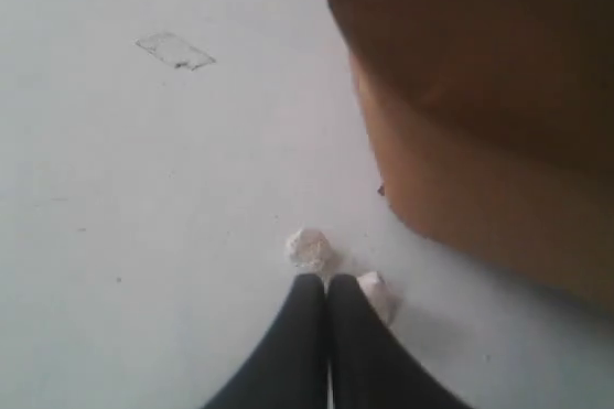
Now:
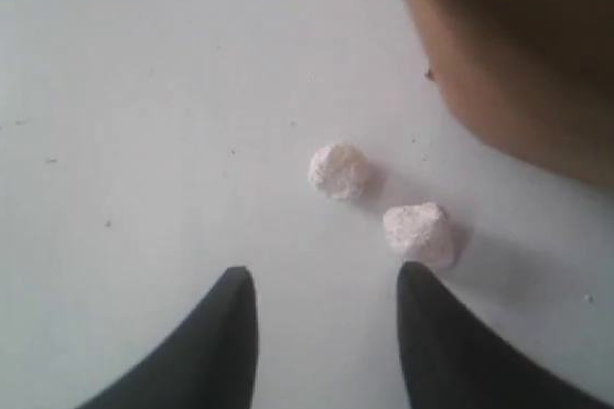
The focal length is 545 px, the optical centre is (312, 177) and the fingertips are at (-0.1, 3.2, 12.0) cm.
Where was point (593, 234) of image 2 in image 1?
[494, 308]
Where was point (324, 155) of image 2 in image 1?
[297, 234]
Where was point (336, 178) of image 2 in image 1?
[306, 251]
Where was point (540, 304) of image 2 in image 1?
[454, 357]
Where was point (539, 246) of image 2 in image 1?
[454, 315]
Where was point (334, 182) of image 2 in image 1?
[304, 254]
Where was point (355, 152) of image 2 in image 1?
[321, 235]
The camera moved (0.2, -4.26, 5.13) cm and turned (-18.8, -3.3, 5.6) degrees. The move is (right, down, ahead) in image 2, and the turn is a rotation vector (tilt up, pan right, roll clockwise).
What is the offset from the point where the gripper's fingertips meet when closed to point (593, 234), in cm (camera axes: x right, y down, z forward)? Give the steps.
In image 1: (494, 308)
Lens distortion: small
Without the rotation = (494, 308) rotated by (18.8, 3.3, -5.6) degrees = (529, 108)
Shift in y = 108 - 234 = -126 px
Pixels from centre = 108 - 177 = -69 px
Depth = (focal length · move down - pixels from centre · move ahead) / shift = (545 · (-4.26) - (-69) · 5.13) / (-126) = (-2321.7 - (-353.97)) / (-126) = -1967.73 / (-126) = 15.6 cm
Right of the camera = (x - centre x) · depth / focal length = (593 - 312) · 15.6 / 545 = 8.0 cm
Down from the camera = (y - centre y) · depth / focal length = (234 - 177) · 15.6 / 545 = 1.6 cm
From the fingertips = (right, down, depth) - fingertips = (8.0, 1.6, 15.6) - (-0.1, 3.2, 12.0) = (8.1, -1.6, 3.6) cm
Would closing now pinch that exact spot? no
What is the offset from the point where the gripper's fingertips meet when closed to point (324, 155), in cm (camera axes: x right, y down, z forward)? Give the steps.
In image 1: (297, 234)
Lens distortion: small
Without the rotation = (297, 234) rotated by (18.8, 3.3, -5.6) degrees = (325, 53)
Shift in y = 53 - 155 = -102 px
Pixels from centre = 53 - 177 = -124 px
Depth = (focal length · move down - pixels from centre · move ahead) / shift = (545 · (-4.26) - (-124) · 5.13) / (-102) = (-2321.7 - (-636.12)) / (-102) = -1685.58 / (-102) = 16.5 cm
Right of the camera = (x - centre x) · depth / focal length = (324 - 312) · 16.5 / 545 = 0.4 cm
Down from the camera = (y - centre y) · depth / focal length = (155 - 177) · 16.5 / 545 = -0.7 cm
From the fingertips = (right, down, depth) - fingertips = (0.4, -0.7, 16.5) - (-0.1, 3.2, 12.0) = (0.5, -3.9, 4.5) cm
Would closing now pinch that exact spot? no
